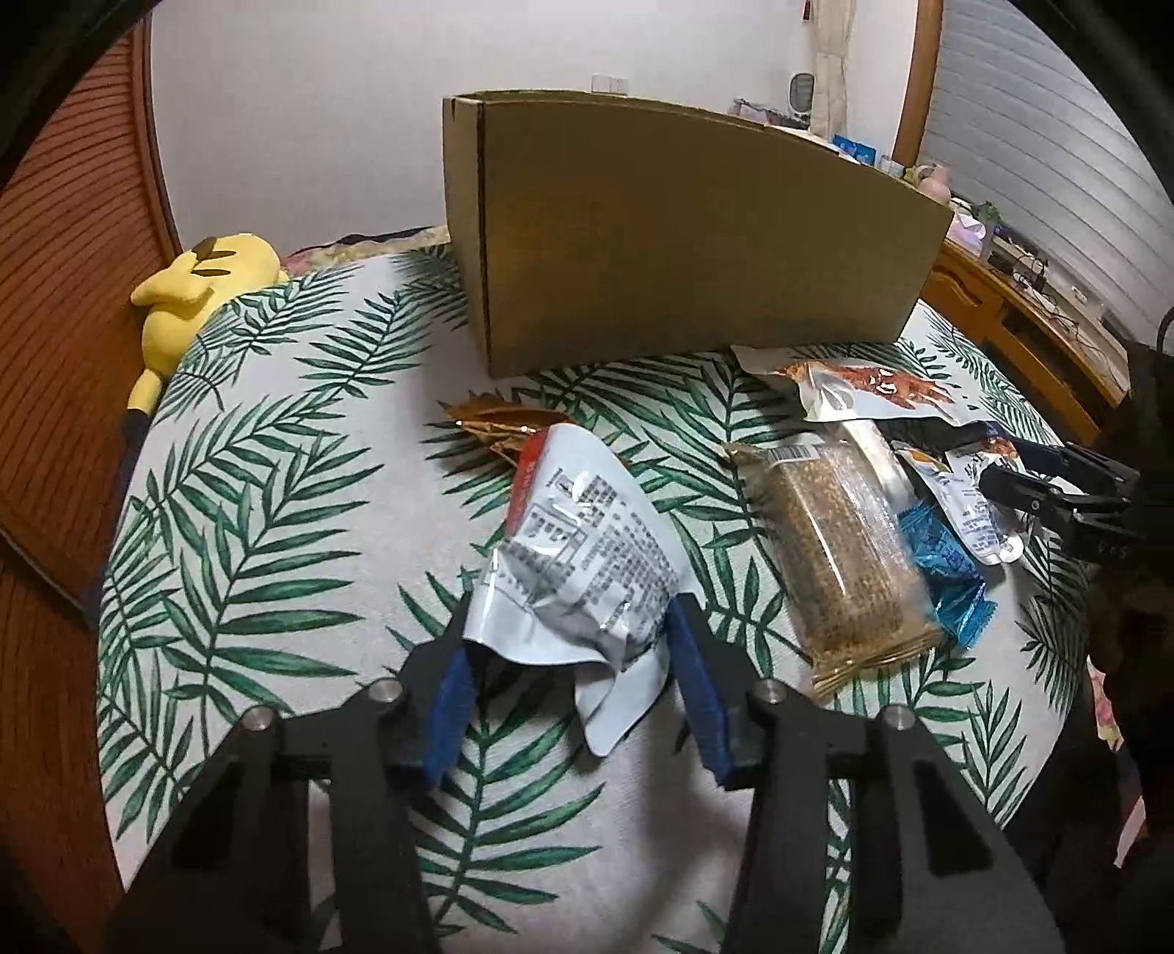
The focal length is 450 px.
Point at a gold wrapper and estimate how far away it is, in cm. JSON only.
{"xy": [492, 426], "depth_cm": 15.8}
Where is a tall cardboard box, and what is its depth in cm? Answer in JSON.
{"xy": [683, 235], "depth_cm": 17.0}
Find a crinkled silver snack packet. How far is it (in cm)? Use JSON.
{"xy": [580, 544], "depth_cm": 11.1}
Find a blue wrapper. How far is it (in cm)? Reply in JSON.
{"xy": [947, 573], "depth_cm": 13.2}
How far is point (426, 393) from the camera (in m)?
0.194
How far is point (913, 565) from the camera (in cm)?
12.9
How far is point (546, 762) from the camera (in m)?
0.105
